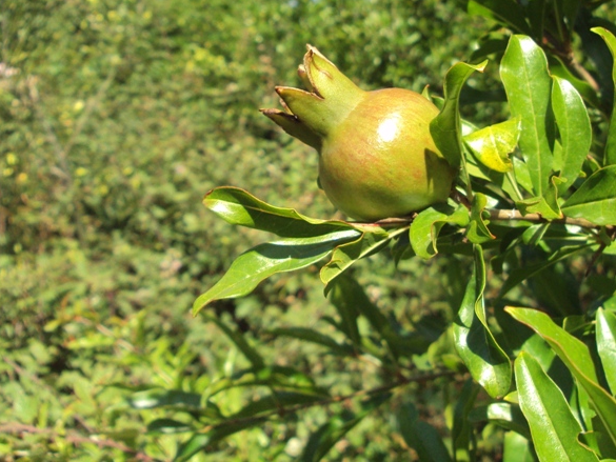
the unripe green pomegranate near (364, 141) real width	39 mm.
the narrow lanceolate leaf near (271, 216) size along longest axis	54 mm.
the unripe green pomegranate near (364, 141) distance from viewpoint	233 mm.
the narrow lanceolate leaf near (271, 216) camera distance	239 mm.
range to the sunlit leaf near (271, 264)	240 mm.
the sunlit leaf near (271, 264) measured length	55 mm.
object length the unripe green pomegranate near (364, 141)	58 mm.
